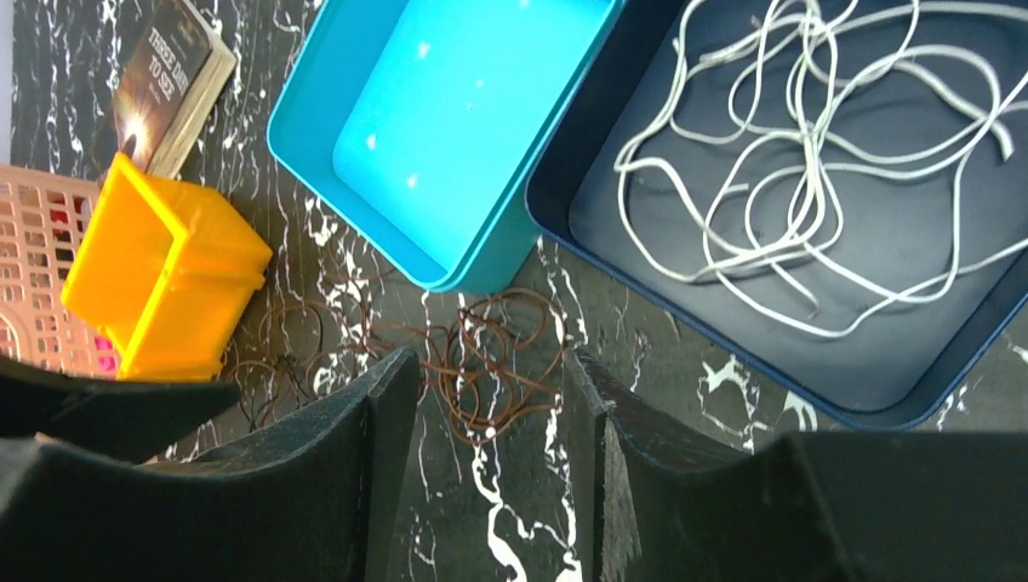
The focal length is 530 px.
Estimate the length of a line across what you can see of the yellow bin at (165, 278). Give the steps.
Physical span ≈ 13.3 cm
Edge pixels: (80, 249), (242, 313)
Span in pixels = √((242 − 80)² + (313 − 249)²) = 174 px
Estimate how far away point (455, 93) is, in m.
0.342
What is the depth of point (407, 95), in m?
0.360
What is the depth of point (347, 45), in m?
0.349
